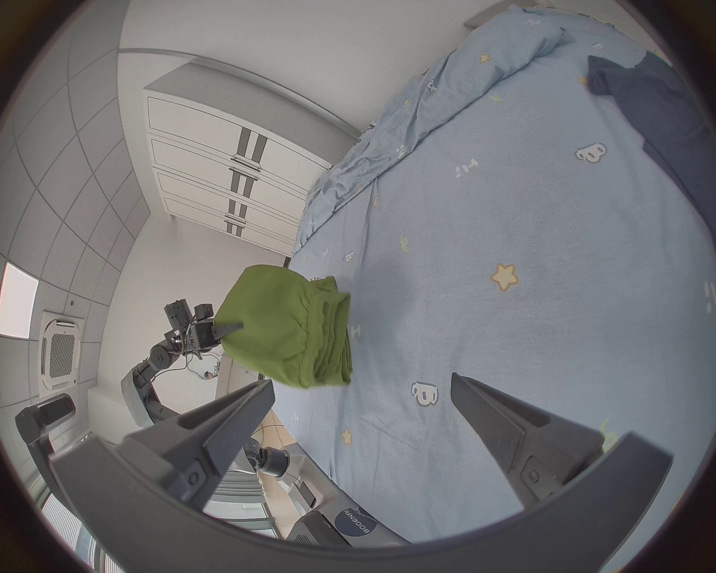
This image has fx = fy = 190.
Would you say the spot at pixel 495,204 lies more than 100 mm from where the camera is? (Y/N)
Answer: Y
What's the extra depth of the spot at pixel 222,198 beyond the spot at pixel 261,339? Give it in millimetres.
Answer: 1179 mm
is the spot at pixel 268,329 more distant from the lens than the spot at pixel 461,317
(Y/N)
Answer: Y
